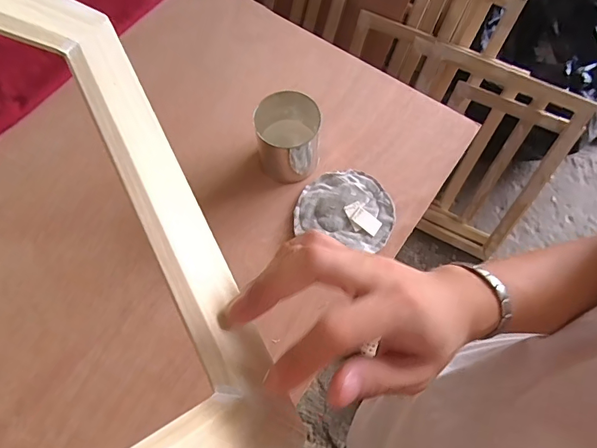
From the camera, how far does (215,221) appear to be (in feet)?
2.207

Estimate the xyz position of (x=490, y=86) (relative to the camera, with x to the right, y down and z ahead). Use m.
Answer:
(0.561, -0.402, 1.222)

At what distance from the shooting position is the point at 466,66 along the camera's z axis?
122.8cm

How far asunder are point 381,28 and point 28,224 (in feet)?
3.528

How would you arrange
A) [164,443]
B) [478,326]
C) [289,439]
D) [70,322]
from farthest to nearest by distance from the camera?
[70,322] → [478,326] → [289,439] → [164,443]

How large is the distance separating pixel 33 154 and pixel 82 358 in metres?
0.352

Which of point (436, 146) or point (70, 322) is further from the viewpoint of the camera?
point (436, 146)

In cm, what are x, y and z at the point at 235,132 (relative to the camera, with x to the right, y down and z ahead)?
(-11.2, -16.0, 73.7)

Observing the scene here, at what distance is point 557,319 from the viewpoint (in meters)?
0.319

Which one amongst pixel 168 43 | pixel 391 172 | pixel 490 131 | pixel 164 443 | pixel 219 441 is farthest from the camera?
pixel 490 131

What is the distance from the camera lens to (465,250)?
141.7 centimetres

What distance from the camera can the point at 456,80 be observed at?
1283 millimetres

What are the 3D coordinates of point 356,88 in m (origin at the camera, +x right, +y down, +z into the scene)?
(0.107, -0.248, 0.768)

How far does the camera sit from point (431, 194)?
2.238 feet

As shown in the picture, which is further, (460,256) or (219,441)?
(460,256)

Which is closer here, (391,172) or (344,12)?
(391,172)

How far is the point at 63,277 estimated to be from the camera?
629 mm

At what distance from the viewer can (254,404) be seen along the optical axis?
223mm

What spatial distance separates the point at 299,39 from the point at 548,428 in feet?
2.385

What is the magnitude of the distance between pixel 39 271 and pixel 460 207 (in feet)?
4.159

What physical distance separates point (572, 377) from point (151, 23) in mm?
831

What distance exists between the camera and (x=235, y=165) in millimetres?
706

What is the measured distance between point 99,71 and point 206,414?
21.6 cm
